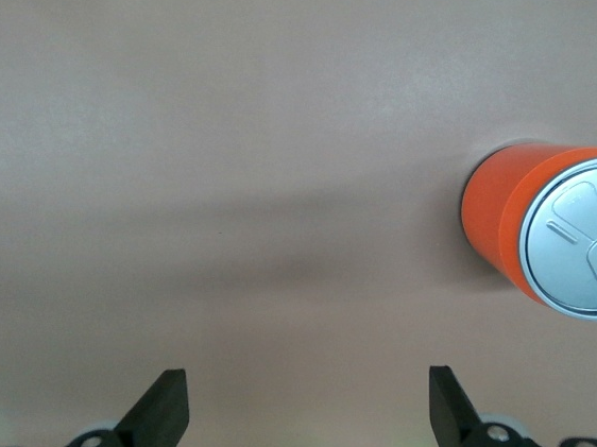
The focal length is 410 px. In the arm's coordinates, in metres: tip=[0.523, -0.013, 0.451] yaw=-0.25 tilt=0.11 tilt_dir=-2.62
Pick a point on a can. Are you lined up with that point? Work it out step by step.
Can: at (573, 221)
Where the gripper would land: (351, 203)
Error right in the picture ≈ 0.225 m
Error up in the picture ≈ 0.013 m (measured parallel to the ground, though from here the point appears below the landing spot)
Picture right, in the arm's axes = (cos(yaw), sin(yaw)) = (cos(-0.25), sin(-0.25)) = (0.969, -0.247)
Picture up, in the arm's axes = (-sin(yaw), cos(yaw)) = (0.247, 0.969)
Move = error right · picture right + error up · picture up = 0.225 · (0.969, -0.247) + 0.013 · (0.247, 0.969) = (0.221, -0.043) m
New position = tip + move = (0.523, -0.013) + (0.221, -0.043) = (0.744, -0.056) m
Length of the move = √(0.221² + (-0.043)²) = 0.225 m
Lined up (within 0.02 m)? 0.225 ≥ 0.02, so no
